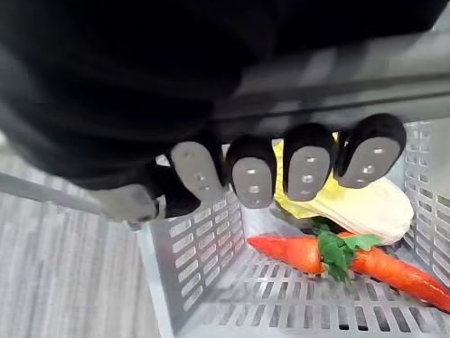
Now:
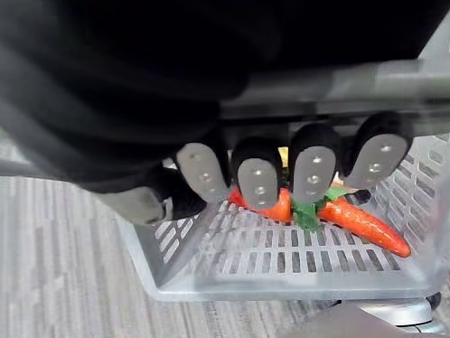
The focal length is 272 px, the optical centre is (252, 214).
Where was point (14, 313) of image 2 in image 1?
[10, 239]
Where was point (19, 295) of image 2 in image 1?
[20, 224]
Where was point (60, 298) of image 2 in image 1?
[59, 241]
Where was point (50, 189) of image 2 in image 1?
hidden
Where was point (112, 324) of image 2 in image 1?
[100, 286]
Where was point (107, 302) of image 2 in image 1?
[102, 262]
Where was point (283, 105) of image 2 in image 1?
on the gripper
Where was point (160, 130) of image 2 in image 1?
on the gripper
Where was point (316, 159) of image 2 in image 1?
on the gripper
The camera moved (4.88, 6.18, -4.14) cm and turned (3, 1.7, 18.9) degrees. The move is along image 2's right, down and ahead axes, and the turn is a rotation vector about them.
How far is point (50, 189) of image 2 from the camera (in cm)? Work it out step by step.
Same point in image 1: hidden, so can't triangulate
Depth by eye ~ 119.4 cm
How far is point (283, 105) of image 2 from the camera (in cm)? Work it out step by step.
Same point in image 1: it moves with the camera, so can't triangulate
Depth by eye ~ 6.7 cm
